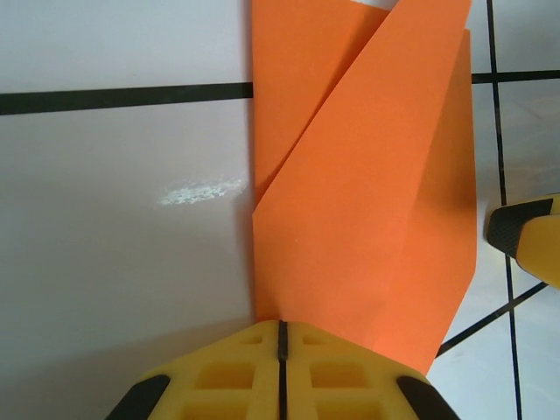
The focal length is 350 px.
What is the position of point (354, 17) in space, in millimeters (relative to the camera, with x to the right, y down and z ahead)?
(22, -57, 100)

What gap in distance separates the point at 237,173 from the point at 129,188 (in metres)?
0.026

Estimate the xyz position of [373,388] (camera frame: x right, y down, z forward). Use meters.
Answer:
(0.017, 0.031, 0.061)

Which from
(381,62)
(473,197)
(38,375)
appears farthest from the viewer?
(473,197)

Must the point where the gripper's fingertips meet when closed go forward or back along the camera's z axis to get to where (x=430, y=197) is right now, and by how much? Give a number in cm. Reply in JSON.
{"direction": "forward", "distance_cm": 2.8}

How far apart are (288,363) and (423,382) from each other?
25mm

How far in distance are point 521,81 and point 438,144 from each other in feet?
0.222

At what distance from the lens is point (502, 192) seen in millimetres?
149

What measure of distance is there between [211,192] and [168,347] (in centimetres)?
3.9

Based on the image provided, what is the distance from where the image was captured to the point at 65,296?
7.1 centimetres

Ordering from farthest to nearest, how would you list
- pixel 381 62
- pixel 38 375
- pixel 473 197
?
1. pixel 473 197
2. pixel 381 62
3. pixel 38 375

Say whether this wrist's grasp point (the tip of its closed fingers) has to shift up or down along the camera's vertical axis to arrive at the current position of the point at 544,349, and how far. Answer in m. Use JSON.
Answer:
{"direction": "down", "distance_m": 0.036}

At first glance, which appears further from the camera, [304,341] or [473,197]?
[473,197]

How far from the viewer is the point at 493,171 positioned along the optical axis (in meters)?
0.145

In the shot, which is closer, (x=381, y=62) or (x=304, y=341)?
(x=304, y=341)

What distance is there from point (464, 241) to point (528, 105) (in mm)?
76

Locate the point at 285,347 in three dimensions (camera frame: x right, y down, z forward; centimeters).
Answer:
(0.2, 3.0, 7.7)

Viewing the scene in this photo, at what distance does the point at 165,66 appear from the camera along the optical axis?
0.079 m

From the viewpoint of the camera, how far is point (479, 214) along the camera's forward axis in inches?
5.57

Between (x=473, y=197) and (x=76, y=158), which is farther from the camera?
(x=473, y=197)

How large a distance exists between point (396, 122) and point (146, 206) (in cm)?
7.9

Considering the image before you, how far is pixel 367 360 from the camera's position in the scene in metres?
0.070

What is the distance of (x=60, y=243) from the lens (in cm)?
7.1

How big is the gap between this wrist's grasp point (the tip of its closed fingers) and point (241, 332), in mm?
16

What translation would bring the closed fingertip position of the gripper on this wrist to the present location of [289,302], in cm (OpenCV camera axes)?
(0.2, -1.0, 0.1)

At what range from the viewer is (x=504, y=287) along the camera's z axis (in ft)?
0.502

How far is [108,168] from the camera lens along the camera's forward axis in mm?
74
